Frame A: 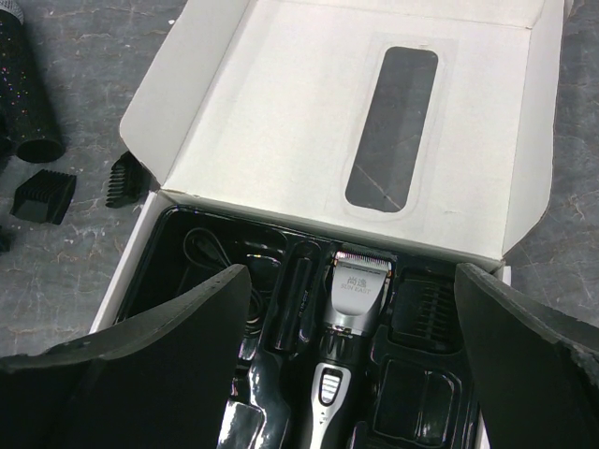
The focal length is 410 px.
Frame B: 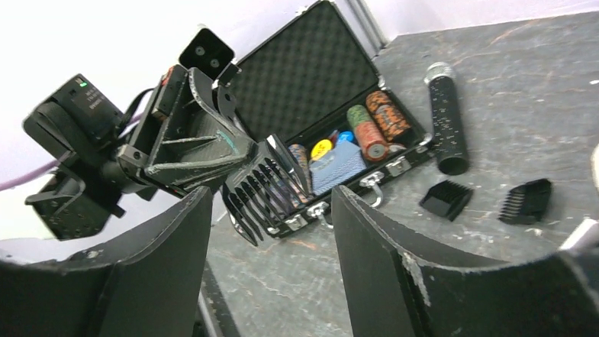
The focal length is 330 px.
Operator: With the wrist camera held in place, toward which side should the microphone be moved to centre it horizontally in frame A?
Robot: right
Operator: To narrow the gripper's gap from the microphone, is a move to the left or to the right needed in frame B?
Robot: right
